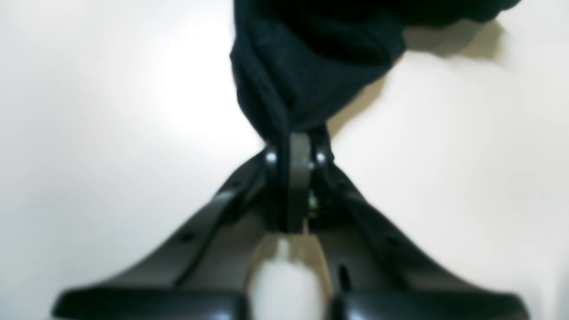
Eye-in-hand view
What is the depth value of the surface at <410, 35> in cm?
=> about 16.5 cm
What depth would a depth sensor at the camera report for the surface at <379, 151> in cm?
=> about 14.4 cm
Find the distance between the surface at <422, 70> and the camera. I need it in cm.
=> about 16.0 cm
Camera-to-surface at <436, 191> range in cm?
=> about 14.3 cm
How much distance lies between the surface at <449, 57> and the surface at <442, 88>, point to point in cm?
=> about 2.6 cm
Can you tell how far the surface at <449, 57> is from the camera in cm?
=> about 16.5 cm
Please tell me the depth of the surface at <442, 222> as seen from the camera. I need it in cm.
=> about 14.0 cm
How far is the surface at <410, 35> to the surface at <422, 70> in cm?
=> about 2.7 cm
